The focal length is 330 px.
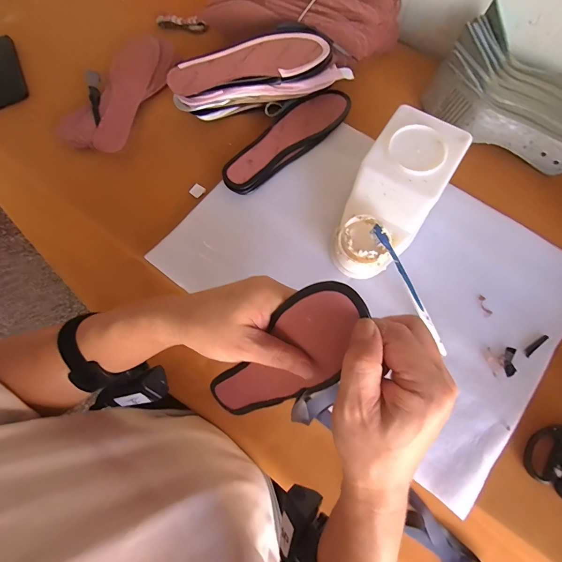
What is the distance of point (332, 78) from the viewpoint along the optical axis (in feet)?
1.729

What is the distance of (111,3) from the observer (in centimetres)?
66.9

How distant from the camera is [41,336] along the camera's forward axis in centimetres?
33.0

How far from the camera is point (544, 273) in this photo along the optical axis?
0.453 m

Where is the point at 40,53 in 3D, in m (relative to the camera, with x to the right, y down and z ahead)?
(-0.490, -0.463, 0.677)

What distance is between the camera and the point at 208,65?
0.493 metres

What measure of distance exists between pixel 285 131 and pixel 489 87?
0.960ft

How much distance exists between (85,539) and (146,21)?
0.910 meters

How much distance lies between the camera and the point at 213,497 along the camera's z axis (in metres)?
0.346

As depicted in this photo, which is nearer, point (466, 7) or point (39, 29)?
point (466, 7)

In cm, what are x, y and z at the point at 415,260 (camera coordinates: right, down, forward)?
(19.0, -2.9, 47.1)

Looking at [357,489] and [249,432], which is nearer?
[357,489]

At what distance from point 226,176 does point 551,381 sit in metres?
0.526

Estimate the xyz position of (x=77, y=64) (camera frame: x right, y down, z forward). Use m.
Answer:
(-0.437, -0.465, 0.713)

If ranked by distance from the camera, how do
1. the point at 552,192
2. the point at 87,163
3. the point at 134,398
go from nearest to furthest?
the point at 134,398 < the point at 552,192 < the point at 87,163

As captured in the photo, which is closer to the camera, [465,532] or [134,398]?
[134,398]

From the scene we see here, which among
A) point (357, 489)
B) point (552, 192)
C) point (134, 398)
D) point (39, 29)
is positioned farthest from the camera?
point (39, 29)

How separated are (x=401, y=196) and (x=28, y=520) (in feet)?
1.438

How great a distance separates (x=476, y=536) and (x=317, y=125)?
2.087 feet

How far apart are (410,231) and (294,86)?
11.61 inches

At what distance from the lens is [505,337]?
0.429 meters

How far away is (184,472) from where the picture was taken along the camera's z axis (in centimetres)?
34.6

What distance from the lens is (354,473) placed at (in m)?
0.225
